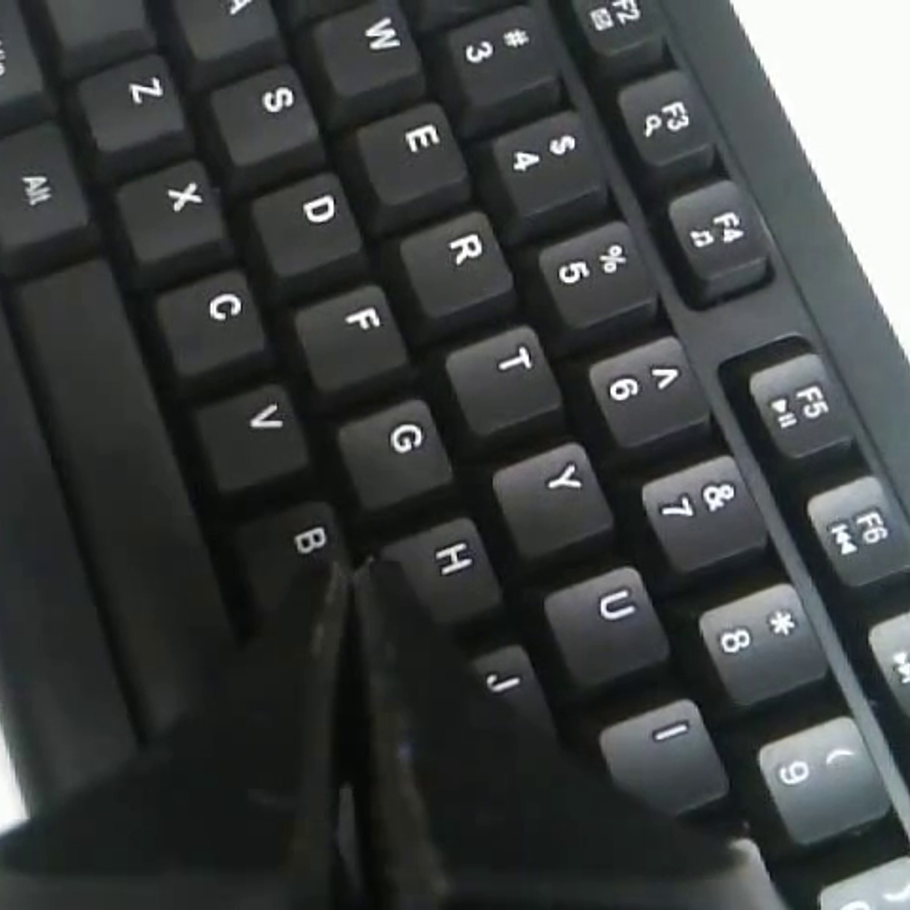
I need to move sideways to line up with the keyboard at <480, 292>, and the move is 2.1 centimetres right.
The lateral and vertical move bringing the gripper in line with the key at <25, 184> is 5.0 centimetres left and 5.6 centimetres up.
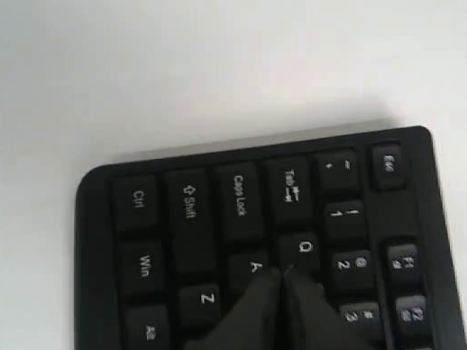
I need to move sideways to line up with the key at <239, 178>, and the move is 1.5 centimetres left.
The lateral and vertical move bringing the gripper in line with the keyboard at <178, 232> is 3.8 centimetres left and 0.3 centimetres up.
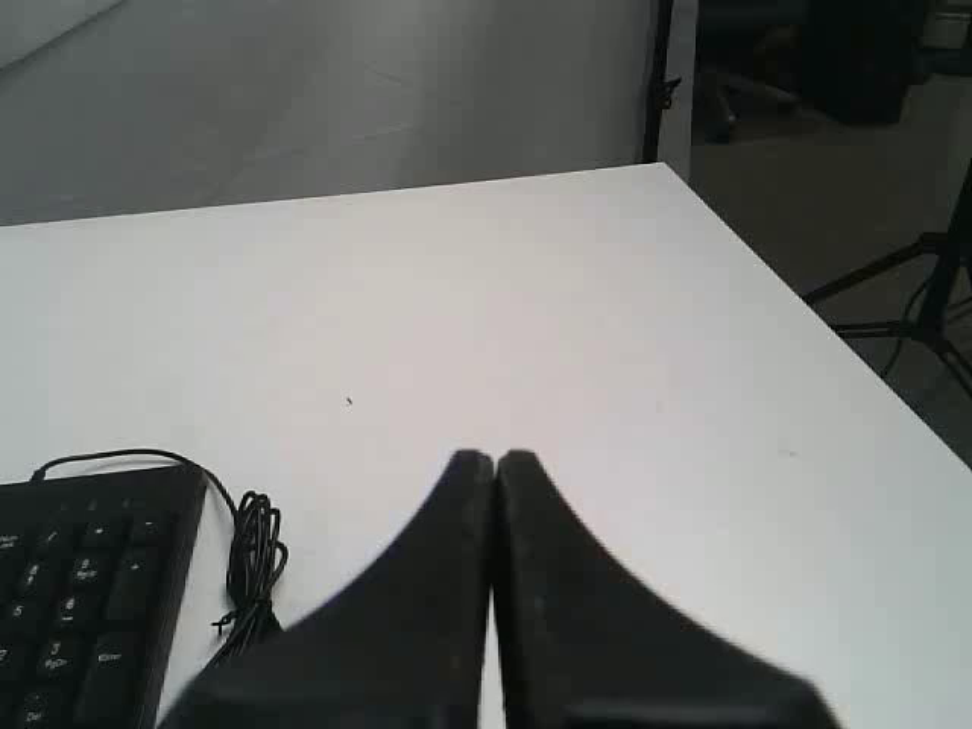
I need to move sideways to line up with the keyboard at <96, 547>, and the move is 15.2 centimetres left.
The lateral and vertical move bringing the gripper in line with the key at <107, 690> is 12.4 centimetres left and 12.2 centimetres down.
